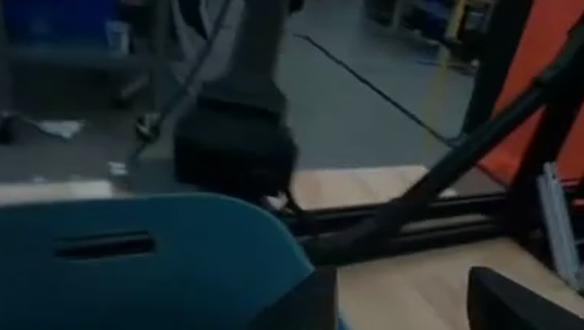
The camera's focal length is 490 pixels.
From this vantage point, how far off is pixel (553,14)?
2.399 meters, roughly.
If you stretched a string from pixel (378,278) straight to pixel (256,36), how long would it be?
roughly 0.235 meters
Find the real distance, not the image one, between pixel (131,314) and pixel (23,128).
About 1.948 meters, straight-line.
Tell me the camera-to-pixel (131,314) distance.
Close to 0.293 meters.
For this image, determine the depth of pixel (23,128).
Pixel (23,128) sits about 2.005 meters away.
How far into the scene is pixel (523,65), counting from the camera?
Its depth is about 2.617 meters.
